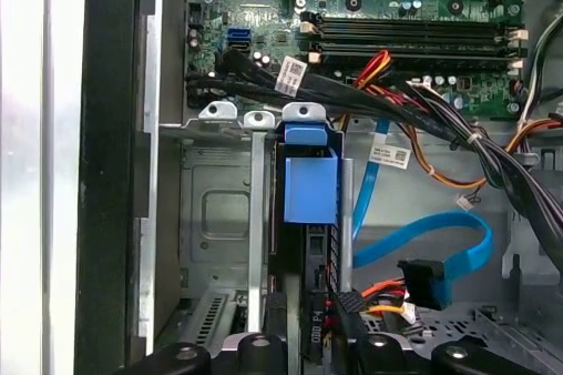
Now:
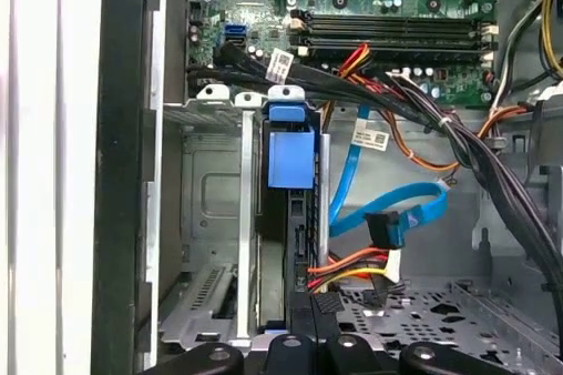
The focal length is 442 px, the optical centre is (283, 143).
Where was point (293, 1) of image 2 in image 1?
[302, 3]
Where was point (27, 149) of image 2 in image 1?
[11, 164]
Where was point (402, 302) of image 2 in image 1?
[423, 334]
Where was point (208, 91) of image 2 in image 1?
[212, 109]
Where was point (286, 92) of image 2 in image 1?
[303, 111]
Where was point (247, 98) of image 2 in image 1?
[258, 118]
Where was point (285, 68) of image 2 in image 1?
[297, 78]
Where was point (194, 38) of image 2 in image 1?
[194, 43]
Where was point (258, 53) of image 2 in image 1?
[265, 60]
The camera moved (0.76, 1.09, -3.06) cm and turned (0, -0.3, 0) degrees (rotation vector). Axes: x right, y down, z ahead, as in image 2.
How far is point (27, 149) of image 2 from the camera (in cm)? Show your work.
Match in image 1: (11, 164)
Lens distortion: small
Without the rotation = (11, 164) rotated by (0, 0.3, 0) degrees = (14, 164)
Shift in y = 164 - 149 = 15 px
Pixels from centre = 164 - 143 = 21 px
Depth = (focal length × move down - pixels from centre × move ahead) / shift = (442 × 1.09 - 21 × (-3.06)) / 15 = (481.78 - (-64.26)) / 15 = 546.04 / 15 = 36.4 cm
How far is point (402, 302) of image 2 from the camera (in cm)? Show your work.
Match in image 1: (423, 334)
Lens distortion: small
Without the rotation = (423, 334) rotated by (0, 0.3, 0) degrees = (426, 334)
Shift in y = 334 - 302 = 32 px
Pixels from centre = 334 - 143 = 191 px
Depth = (focal length × move down - pixels from centre × move ahead) / shift = (442 × 1.09 - 191 × (-3.06)) / 32 = (481.78 - (-584.46)) / 32 = 1066.24 / 32 = 33.3 cm
